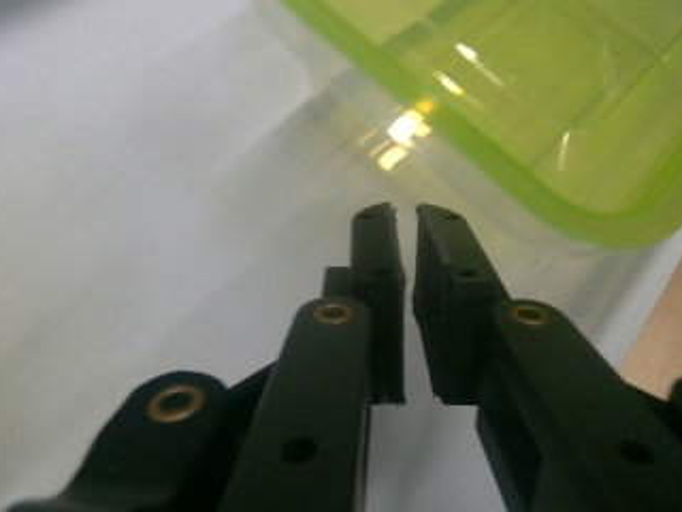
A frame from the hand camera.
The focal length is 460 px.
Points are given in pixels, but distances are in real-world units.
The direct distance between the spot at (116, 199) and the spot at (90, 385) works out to 0.050 m.
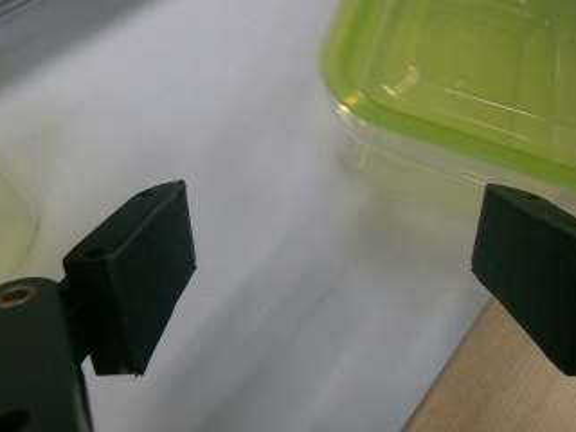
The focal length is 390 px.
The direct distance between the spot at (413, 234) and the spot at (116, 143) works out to 0.126 m.
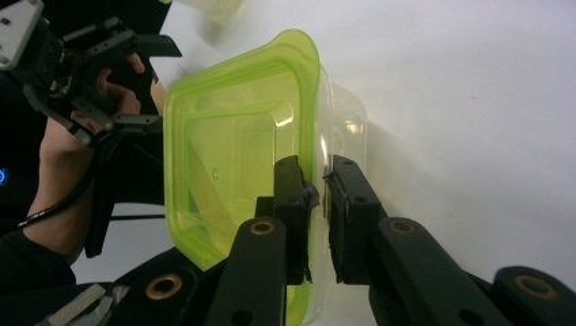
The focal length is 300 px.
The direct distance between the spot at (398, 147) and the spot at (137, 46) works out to 0.258 m.
